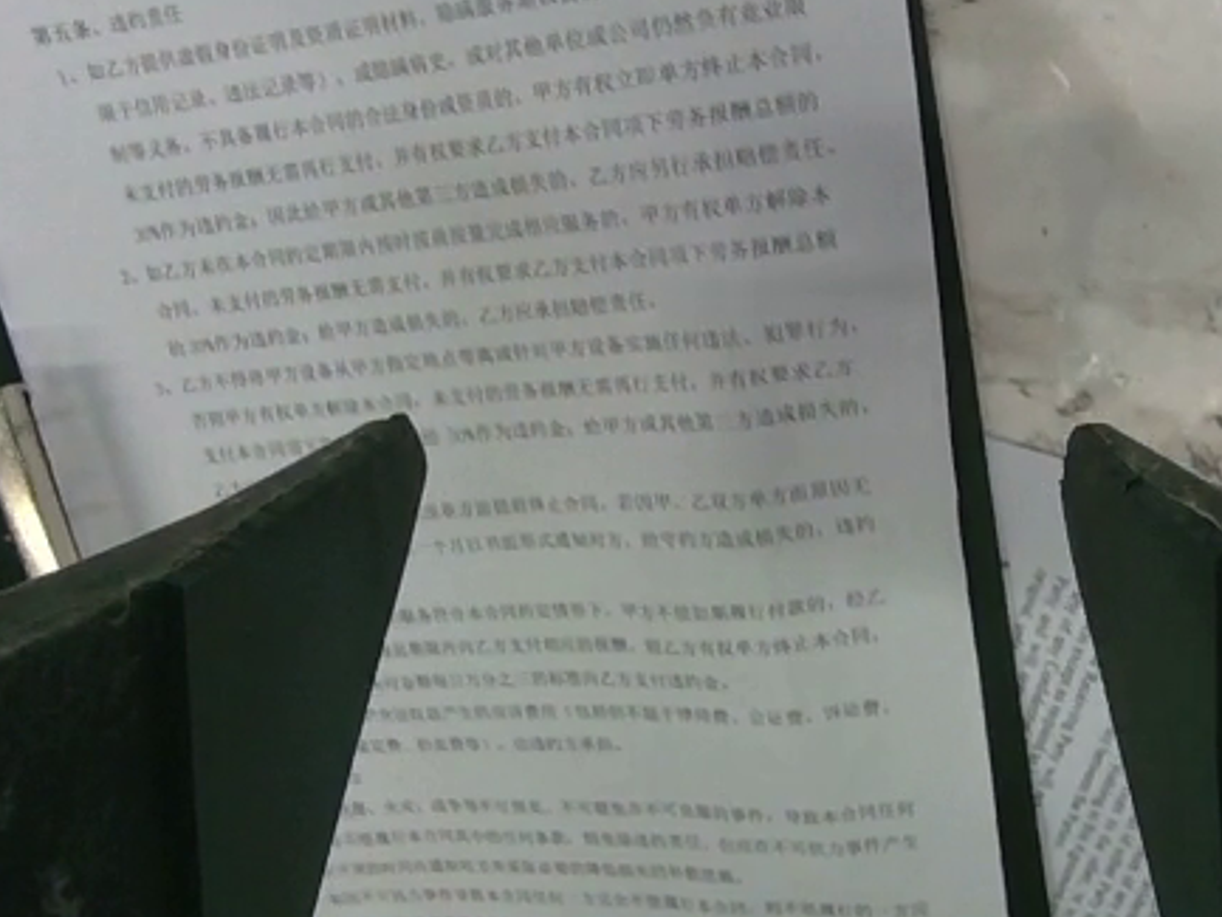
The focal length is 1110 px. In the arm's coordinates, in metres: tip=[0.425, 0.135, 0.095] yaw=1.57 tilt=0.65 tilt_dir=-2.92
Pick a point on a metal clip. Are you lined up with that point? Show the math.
Metal clip: pixel (1, 418)
Spot straight below the gripper: (817, 311)
Offset right in the image ~ -0.193 m
Offset up in the image ~ -0.029 m
Image right, in the arm's axes = (cos(yaw), sin(yaw)) = (cos(1.57), sin(1.57)) = (0.001, 1.000)
Image up, in the arm's axes = (-sin(yaw), cos(yaw)) = (-1.000, 0.001)
Move = offset right * image right + offset up * image up = -0.193 * (0.001, 1.000) + (-0.029) * (-1.000, 0.001) = (0.029, -0.193) m
Goal = tip + move = (0.425, 0.135) + (0.029, -0.193) = (0.454, -0.058) m
Distance to move = sqrt(0.029**2 + (-0.193)**2) = 0.195 m
Lined up (within 0.02 m)? 0.195 >= 0.02, so no
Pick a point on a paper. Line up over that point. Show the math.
Paper: pixel (484, 114)
Spot straight below the gripper: (817, 311)
Offset right in the image ~ -0.066 m
Offset up in the image ~ 0.040 m
Image right, in the arm's axes = (cos(yaw), sin(yaw)) = (cos(1.57), sin(1.57)) = (0.001, 1.000)
Image up, in the arm's axes = (-sin(yaw), cos(yaw)) = (-1.000, 0.001)
Move = offset right * image right + offset up * image up = -0.066 * (0.001, 1.000) + 0.040 * (-1.000, 0.001) = (-0.040, -0.066) m
Goal = tip + move = (0.425, 0.135) + (-0.040, -0.066) = (0.385, 0.069) m
Distance to move = sqrt((-0.040)**2 + (-0.066)**2) = 0.077 m
Lined up before moving (within 0.02 m)? 0.077 >= 0.02, so no
